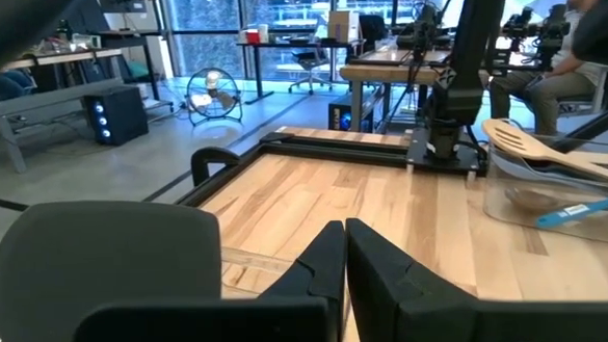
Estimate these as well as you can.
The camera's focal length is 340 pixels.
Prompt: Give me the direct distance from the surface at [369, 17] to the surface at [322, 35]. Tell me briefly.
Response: Straight line: 0.54 m.

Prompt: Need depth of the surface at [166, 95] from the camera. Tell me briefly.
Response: Approximately 4.53 m.

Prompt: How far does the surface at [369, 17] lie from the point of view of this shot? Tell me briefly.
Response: 3.53 m from the camera.

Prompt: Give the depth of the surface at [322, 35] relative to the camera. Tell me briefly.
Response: 3.76 m, roughly.

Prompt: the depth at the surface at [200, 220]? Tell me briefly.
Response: I'd estimate 0.25 m.

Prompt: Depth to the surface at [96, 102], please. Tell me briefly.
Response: 3.18 m from the camera.

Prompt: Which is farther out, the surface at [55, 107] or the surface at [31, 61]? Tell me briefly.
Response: The surface at [55, 107], by depth.

